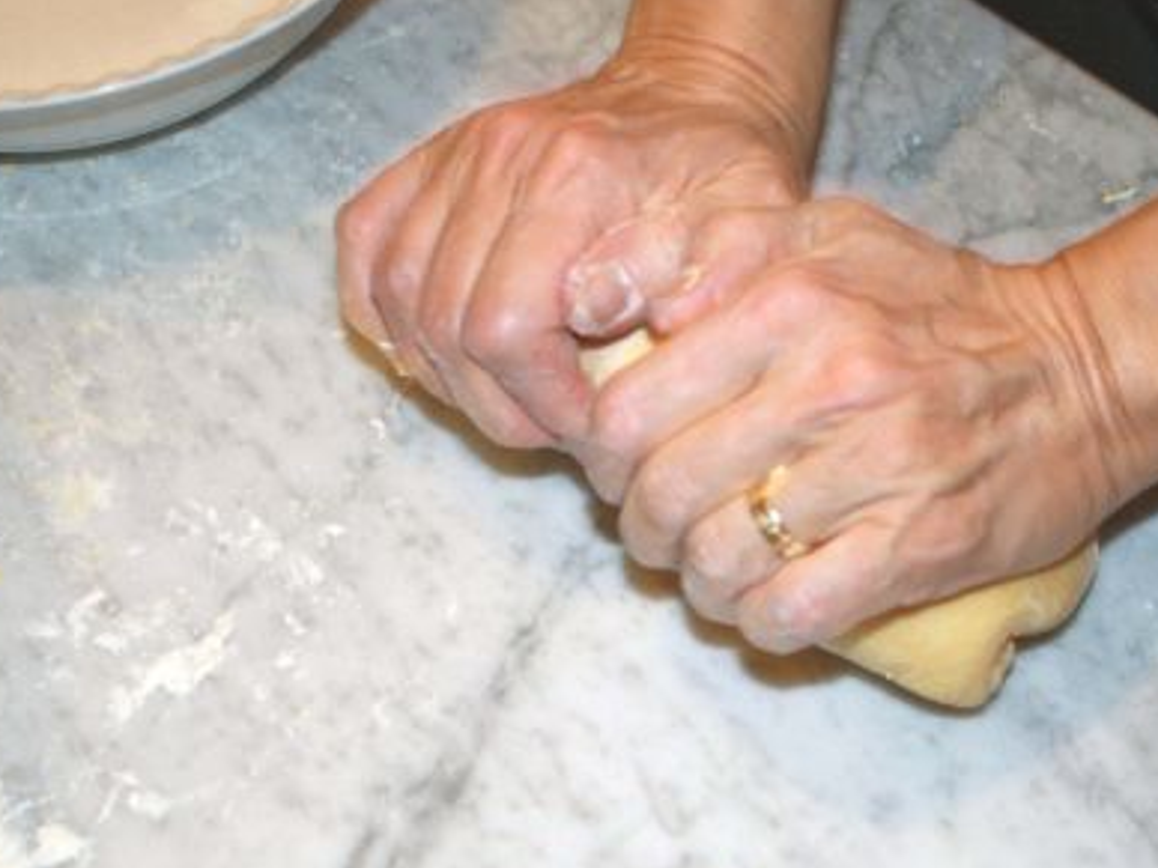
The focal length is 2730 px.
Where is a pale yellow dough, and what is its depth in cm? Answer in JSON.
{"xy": [950, 624], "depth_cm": 65.0}
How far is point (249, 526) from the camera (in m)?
0.706
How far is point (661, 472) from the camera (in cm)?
63.5
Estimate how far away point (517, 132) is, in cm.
67.6
